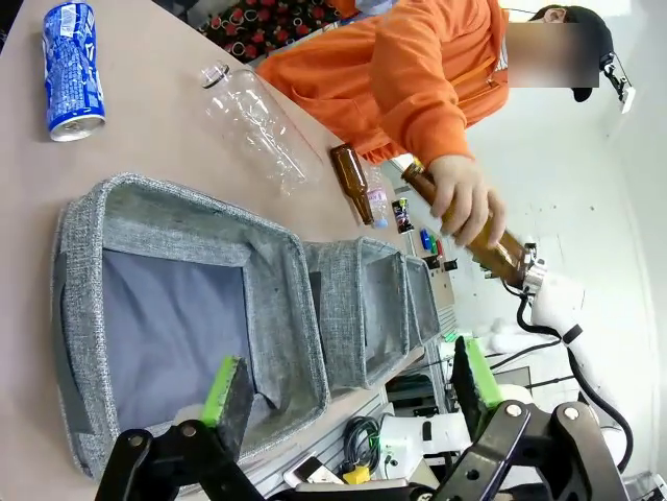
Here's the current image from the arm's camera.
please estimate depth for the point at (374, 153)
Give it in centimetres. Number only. 105.4
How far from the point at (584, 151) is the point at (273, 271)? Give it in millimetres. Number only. 3690
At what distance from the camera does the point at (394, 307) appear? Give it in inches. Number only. 30.2
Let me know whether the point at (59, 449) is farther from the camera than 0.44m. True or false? False.
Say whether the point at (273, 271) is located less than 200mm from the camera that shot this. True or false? False.
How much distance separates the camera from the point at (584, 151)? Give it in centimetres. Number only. 299.9
